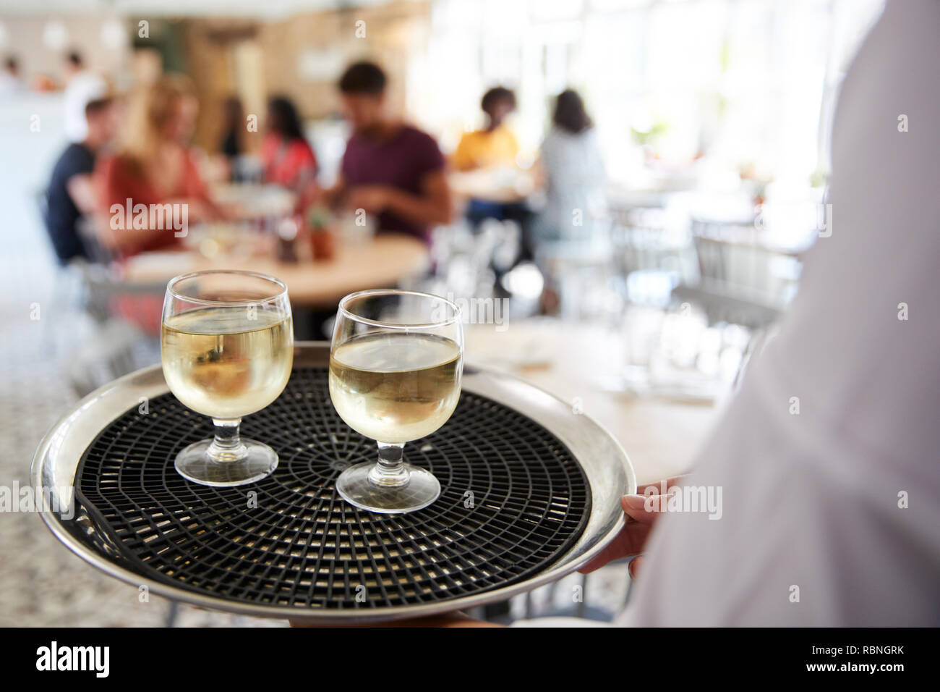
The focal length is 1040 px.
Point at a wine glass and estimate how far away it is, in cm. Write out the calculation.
Pixel: (394, 389)
Edges: (386, 513), (401, 291)
Span in the image = √((401 - 386)² + (513 - 291)²) = 223 px
True span ≈ 13.4 cm
Distance = focal length · true span / span in the image = 1040 · 13.4 / 223 = 62.5 cm
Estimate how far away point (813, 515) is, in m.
0.500
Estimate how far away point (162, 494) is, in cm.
61.8
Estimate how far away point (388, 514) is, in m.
0.615
